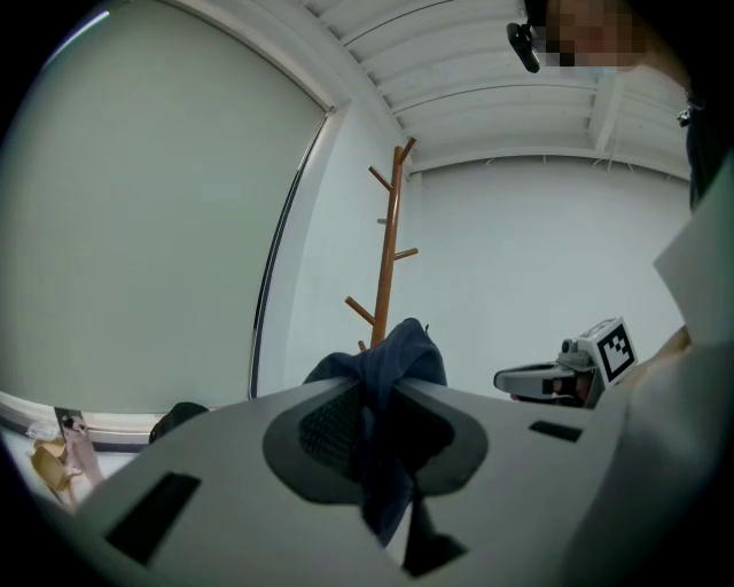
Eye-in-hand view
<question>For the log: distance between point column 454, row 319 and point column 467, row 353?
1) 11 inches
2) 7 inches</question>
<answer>1) 11 inches</answer>
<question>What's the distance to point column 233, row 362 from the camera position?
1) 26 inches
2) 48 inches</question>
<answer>1) 26 inches</answer>
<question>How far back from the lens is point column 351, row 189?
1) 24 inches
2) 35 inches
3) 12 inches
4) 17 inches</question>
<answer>2) 35 inches</answer>
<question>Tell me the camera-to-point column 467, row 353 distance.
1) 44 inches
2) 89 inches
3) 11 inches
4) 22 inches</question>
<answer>1) 44 inches</answer>
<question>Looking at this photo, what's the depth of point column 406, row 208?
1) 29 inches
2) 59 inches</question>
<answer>2) 59 inches</answer>
